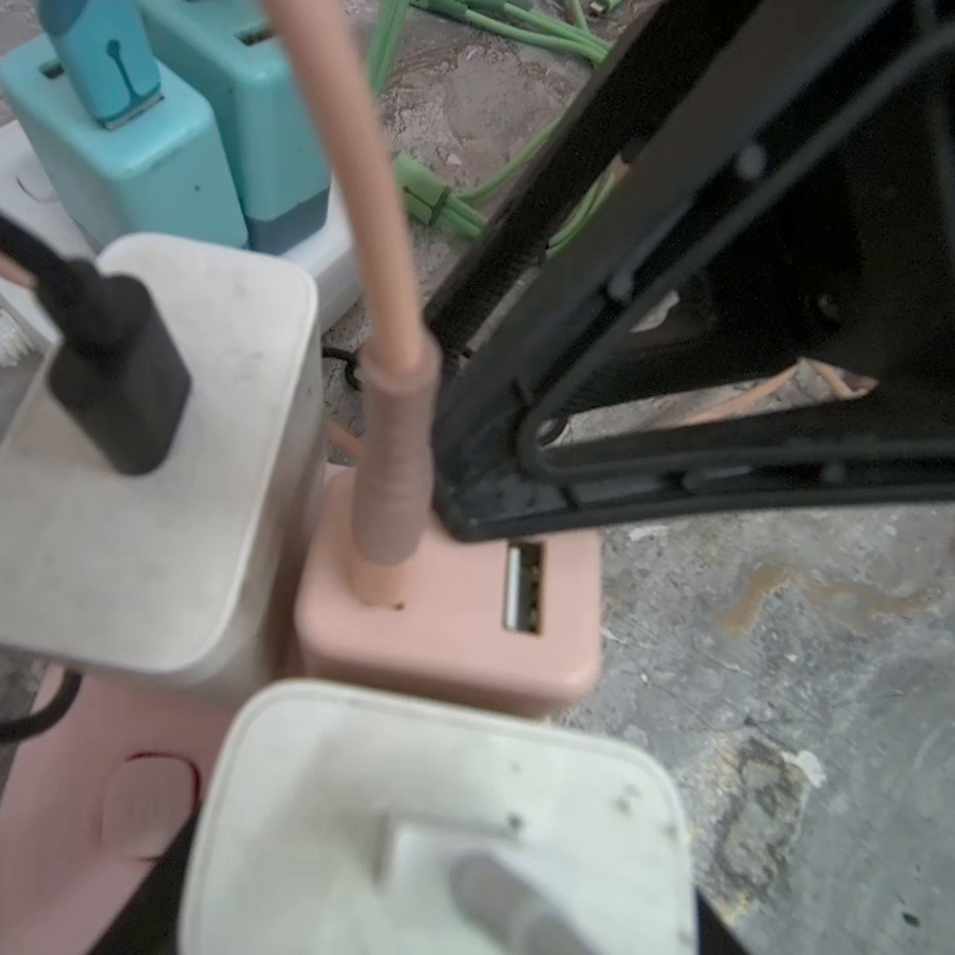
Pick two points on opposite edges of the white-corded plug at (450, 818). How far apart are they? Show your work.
Physical size ≈ 4.6 cm
Edge pixels: (198, 818), (685, 818)
Size in the image = 685 − 198 = 487 px
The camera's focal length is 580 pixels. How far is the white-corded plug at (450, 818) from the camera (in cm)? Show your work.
Depth = focal length × physical size ÷ size in the image = 580 × 4.6 ÷ 487 = 5.5 cm
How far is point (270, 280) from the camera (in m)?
0.080
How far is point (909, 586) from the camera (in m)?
0.172
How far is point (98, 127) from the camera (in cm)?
10.6
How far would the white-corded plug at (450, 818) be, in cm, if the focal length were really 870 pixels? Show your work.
Depth = focal length × physical size ÷ size in the image = 870 × 4.6 ÷ 487 = 8.2 cm
